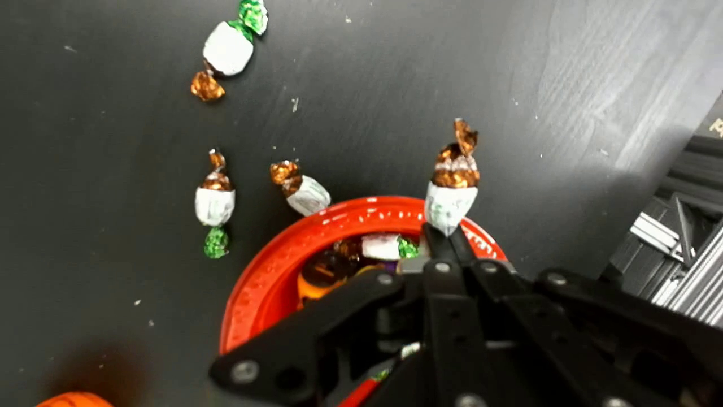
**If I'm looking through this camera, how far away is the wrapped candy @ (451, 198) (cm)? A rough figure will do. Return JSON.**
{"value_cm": 15}

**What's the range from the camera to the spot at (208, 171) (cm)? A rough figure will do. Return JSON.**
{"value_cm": 24}

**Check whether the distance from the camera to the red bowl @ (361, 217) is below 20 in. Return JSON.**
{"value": true}

